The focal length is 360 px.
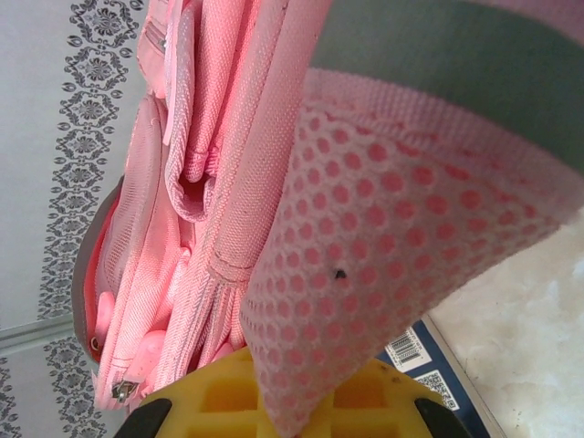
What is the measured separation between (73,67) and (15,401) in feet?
2.187

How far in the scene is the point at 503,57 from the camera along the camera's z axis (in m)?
0.042

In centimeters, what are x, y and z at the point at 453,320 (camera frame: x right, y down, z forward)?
(10.1, 6.1, 22.4)

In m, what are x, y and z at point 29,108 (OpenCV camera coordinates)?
(-0.319, -0.140, 0.432)

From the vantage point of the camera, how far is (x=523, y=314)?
0.643ft

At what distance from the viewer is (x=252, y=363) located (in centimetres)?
7.5

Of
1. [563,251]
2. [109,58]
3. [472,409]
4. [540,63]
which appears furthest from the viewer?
[109,58]

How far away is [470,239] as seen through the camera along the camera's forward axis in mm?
47

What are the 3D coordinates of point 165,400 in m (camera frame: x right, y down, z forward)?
(-0.022, 0.031, 0.063)

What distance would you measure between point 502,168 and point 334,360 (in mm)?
36

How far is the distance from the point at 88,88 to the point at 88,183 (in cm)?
17.0

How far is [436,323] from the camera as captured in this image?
232mm

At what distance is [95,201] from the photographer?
0.600 m

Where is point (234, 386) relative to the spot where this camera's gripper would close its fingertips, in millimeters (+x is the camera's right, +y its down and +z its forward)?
(-12, -3, -22)

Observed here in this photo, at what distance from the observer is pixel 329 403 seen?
0.202 feet

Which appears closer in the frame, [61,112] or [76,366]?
[61,112]

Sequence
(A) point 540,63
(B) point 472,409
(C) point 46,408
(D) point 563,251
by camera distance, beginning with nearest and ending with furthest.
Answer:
1. (A) point 540,63
2. (D) point 563,251
3. (B) point 472,409
4. (C) point 46,408

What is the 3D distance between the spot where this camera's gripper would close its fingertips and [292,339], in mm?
40

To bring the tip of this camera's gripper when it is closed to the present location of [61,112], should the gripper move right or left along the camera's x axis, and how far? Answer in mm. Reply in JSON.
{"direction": "left", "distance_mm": 297}

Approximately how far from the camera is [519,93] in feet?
0.138

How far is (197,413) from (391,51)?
6.3 cm

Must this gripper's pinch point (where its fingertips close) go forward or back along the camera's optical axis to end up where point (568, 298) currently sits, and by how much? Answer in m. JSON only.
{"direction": "forward", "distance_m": 0.087}

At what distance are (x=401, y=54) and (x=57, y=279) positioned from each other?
82.6 centimetres

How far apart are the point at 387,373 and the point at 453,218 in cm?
4.0

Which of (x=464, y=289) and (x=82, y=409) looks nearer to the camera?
(x=464, y=289)

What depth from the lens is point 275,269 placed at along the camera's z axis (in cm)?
6.0

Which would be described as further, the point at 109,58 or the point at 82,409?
the point at 82,409
